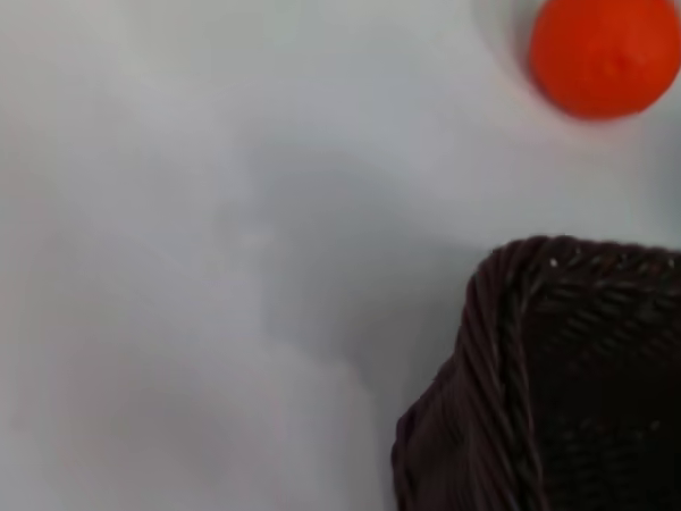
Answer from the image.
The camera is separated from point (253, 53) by 339 mm.
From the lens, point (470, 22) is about 396 mm away.
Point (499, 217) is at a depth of 344 mm.
